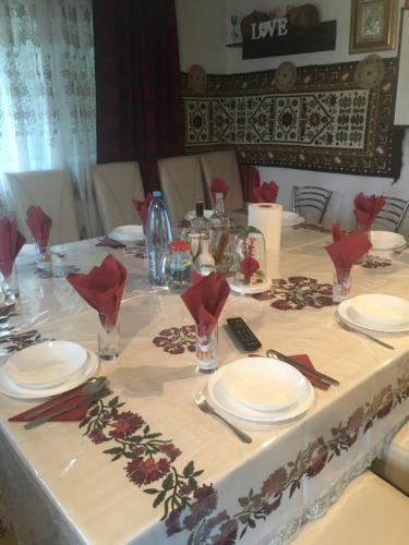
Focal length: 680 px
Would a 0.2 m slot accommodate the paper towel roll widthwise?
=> yes
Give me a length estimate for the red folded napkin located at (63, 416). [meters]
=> approximately 0.18 m
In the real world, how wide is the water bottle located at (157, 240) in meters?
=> approximately 0.09 m
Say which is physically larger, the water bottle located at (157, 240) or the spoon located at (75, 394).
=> the water bottle
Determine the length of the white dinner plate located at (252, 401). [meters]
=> approximately 0.23 m
